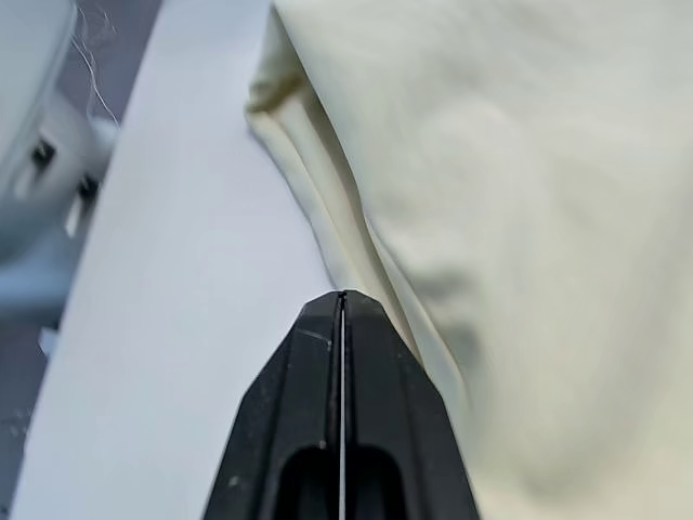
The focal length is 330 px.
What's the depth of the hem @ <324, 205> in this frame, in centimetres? ~12.0 cm
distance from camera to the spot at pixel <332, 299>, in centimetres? ~9.2 cm
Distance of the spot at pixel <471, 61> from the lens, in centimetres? ~12.4 cm
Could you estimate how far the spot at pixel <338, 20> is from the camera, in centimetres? ~12.7 cm
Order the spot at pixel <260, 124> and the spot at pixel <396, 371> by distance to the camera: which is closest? the spot at pixel <396, 371>
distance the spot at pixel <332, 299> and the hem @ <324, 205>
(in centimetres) ~4.3 cm
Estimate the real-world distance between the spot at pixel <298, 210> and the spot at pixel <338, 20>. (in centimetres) ~7.5 cm
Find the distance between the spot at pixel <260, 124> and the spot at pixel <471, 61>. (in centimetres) ~8.6 cm
